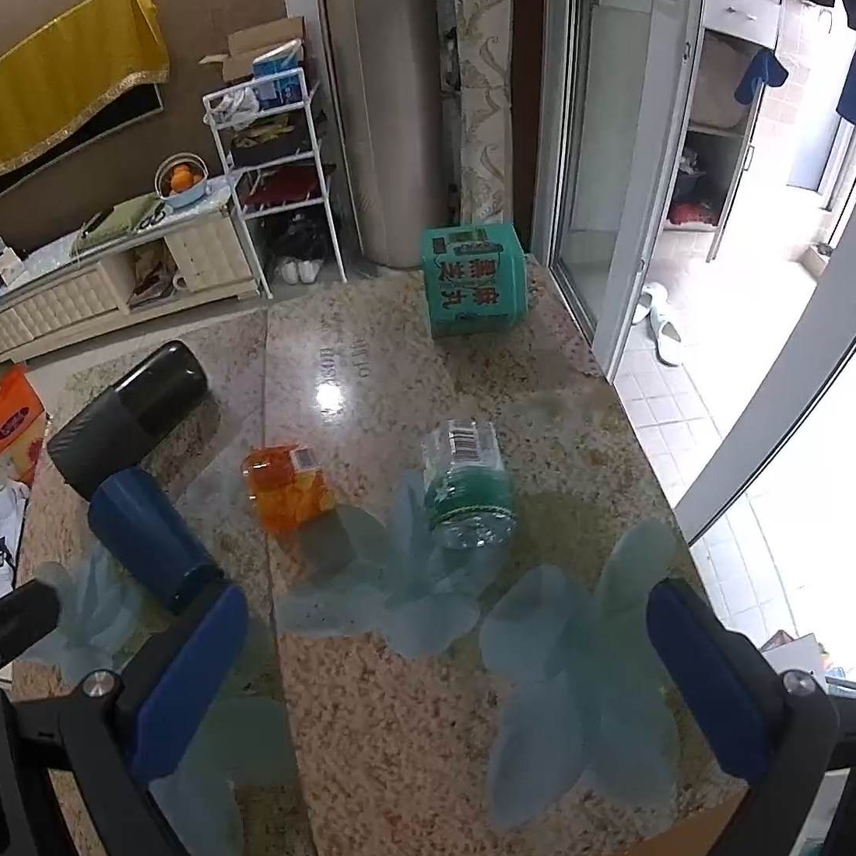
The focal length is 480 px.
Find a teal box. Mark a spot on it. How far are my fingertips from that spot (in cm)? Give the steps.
Where the fingertips would meet: pixel (454, 575), depth ≈ 12.9 cm
Teal box: pixel (473, 265), depth ≈ 39.8 cm
Ahead = object depth − fingertip depth = 39.8 − 12.9 = 26.9 cm
Right of the fingertips ≈ 1.9 cm
Down from the fingertips ≈ -19.2 cm
Total distance = √(ahead² + right² + down²) = √(26.9² + 1.9² + (-19.2)²) = 33.1 cm
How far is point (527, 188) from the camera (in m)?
1.43
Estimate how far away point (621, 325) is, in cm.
111.3
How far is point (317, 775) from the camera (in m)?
0.26
